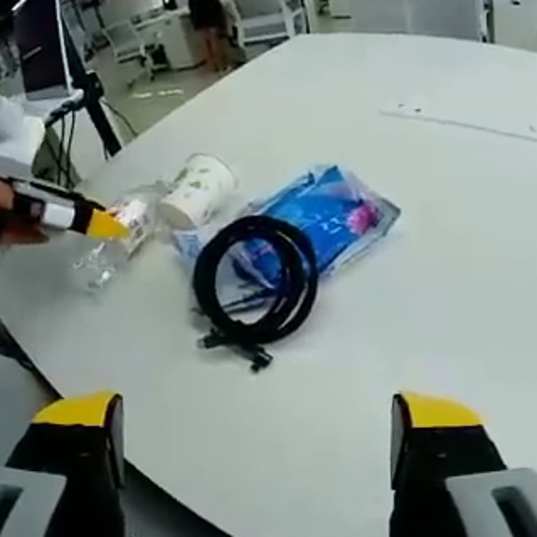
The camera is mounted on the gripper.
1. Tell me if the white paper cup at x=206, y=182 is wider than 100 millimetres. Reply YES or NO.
NO
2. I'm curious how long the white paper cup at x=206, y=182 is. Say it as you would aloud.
ninety-two millimetres
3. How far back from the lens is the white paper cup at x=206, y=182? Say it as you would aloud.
three hundred ninety-one millimetres
